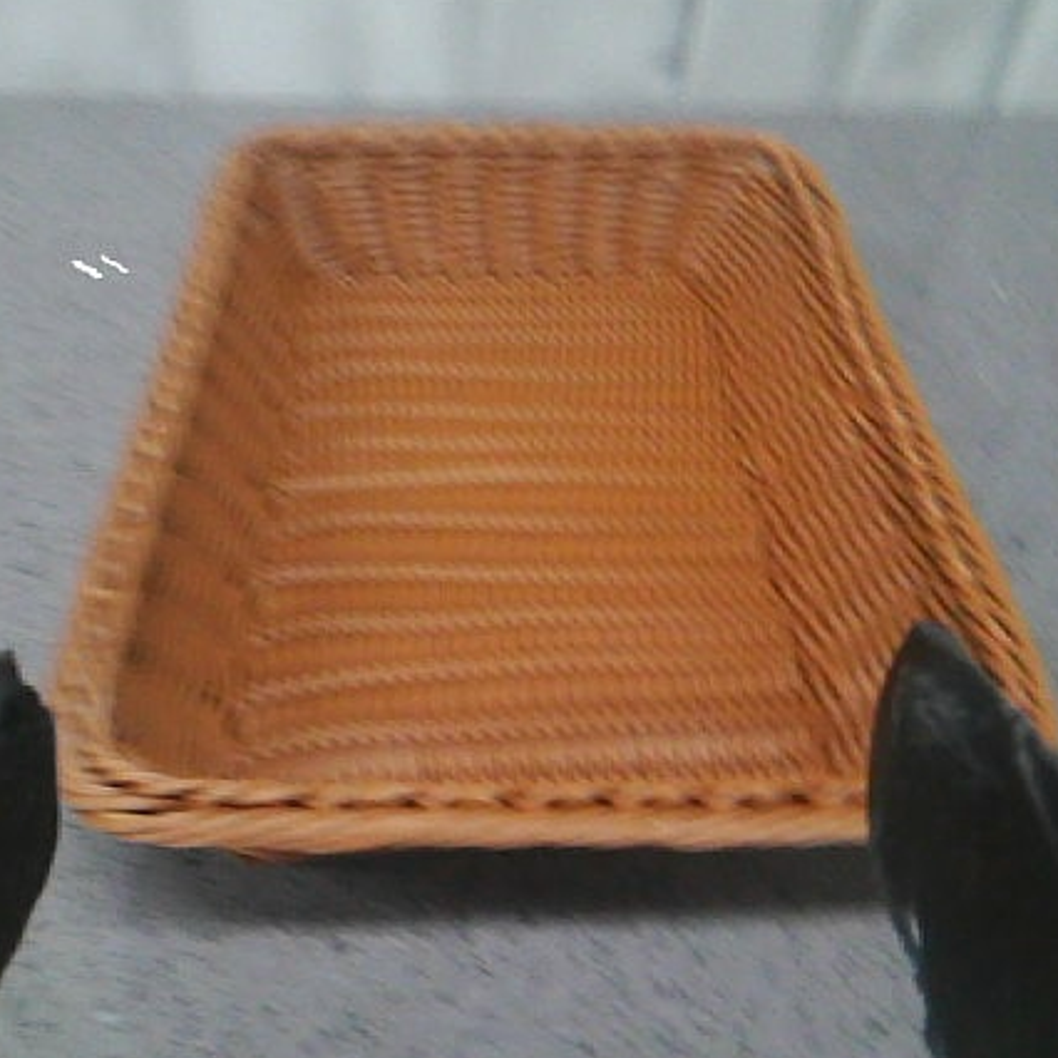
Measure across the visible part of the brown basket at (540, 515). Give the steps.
Physical size ≈ 23.9 cm
Edge pixels: (115, 493), (954, 482)
Size in pixels = √((954 − 115)² + (493 − 482)²) = 839 px
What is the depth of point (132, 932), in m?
0.312
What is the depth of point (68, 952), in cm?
30.7
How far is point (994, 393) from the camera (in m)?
0.497
